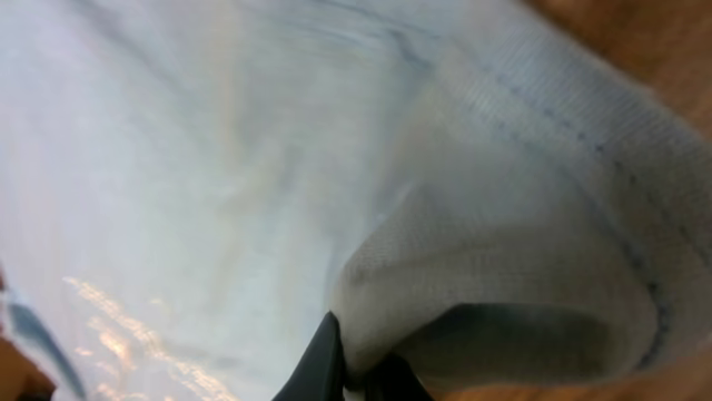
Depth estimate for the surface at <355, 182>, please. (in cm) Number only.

11.2

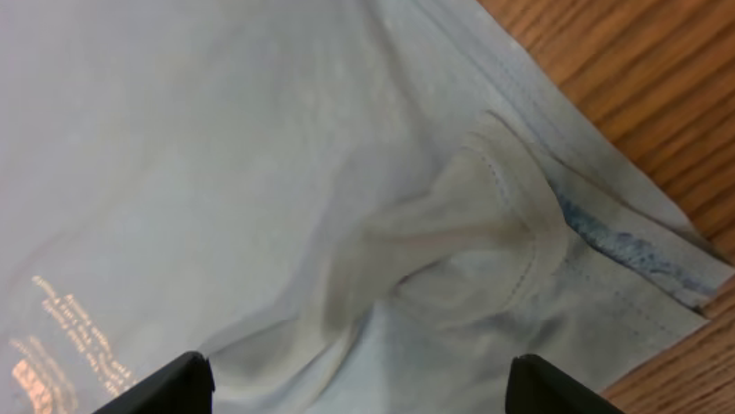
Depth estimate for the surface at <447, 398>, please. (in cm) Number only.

18.0

